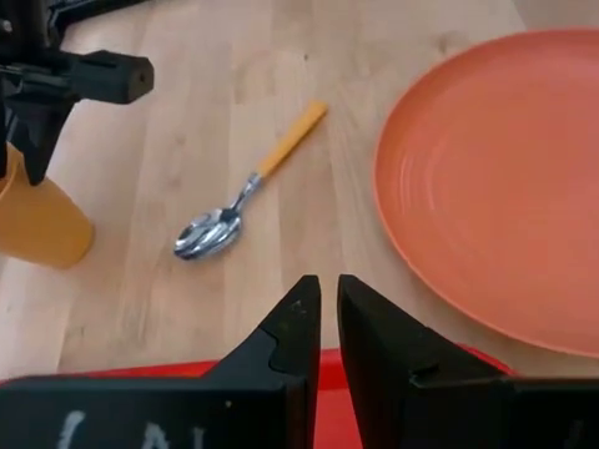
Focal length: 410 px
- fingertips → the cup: 28.6cm
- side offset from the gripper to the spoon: 7.5cm left
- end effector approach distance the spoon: 20.7cm
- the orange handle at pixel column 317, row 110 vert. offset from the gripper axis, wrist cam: 3.1cm up
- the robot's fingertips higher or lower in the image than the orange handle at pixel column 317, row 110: lower
